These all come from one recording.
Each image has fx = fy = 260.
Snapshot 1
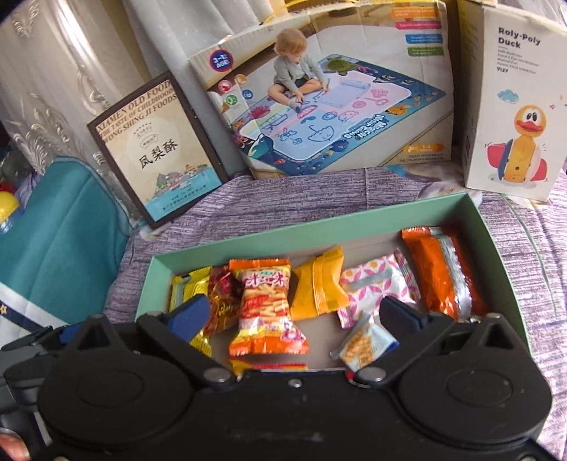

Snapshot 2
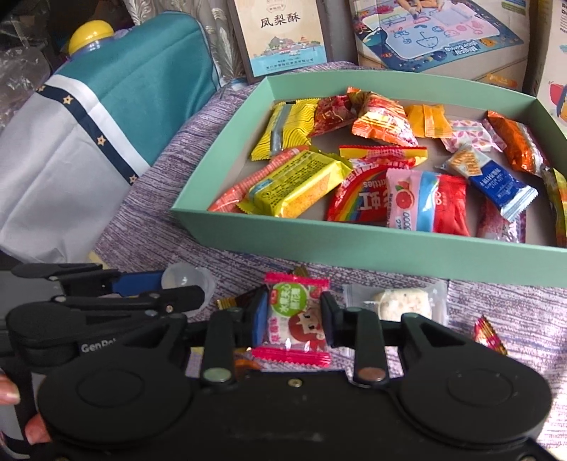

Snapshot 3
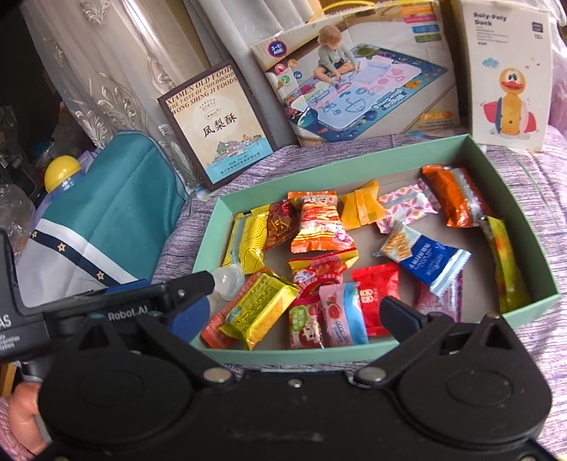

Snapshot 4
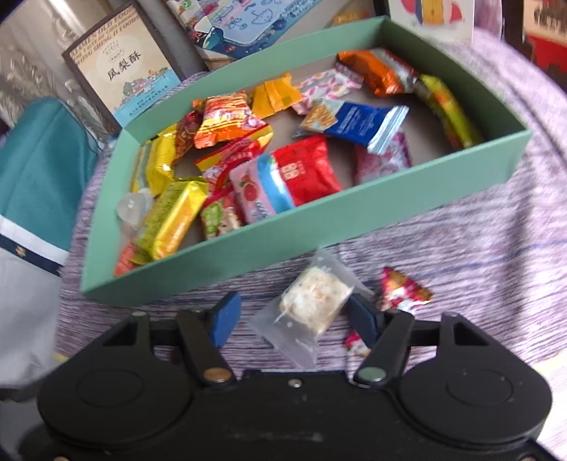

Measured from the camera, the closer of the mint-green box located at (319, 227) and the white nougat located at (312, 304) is the white nougat.
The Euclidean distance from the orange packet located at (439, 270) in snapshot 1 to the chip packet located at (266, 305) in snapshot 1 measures 6.5 inches.
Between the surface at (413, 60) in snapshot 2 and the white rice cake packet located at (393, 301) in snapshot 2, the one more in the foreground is the white rice cake packet located at (393, 301) in snapshot 2.
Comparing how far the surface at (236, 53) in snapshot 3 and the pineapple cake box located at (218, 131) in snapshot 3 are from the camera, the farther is the pineapple cake box located at (218, 131) in snapshot 3.
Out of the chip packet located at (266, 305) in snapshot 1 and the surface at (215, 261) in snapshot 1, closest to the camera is the chip packet located at (266, 305) in snapshot 1.
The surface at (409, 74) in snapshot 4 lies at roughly 8.4 inches from the camera.
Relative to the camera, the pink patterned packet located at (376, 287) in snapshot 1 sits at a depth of 9.6 inches.
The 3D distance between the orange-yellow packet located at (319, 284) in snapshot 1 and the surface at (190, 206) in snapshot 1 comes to 11.5 inches.
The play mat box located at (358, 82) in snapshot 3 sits 14.5 inches from the camera.
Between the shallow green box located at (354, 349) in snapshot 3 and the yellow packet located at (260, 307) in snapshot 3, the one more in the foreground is the shallow green box.
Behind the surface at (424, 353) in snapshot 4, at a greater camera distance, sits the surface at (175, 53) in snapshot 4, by 9.5 inches.
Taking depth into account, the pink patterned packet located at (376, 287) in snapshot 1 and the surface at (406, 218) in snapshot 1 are 3.0 inches apart.
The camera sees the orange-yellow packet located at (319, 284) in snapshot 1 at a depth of 9.8 inches.
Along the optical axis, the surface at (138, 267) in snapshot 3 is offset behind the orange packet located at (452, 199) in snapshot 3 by 7.1 inches.
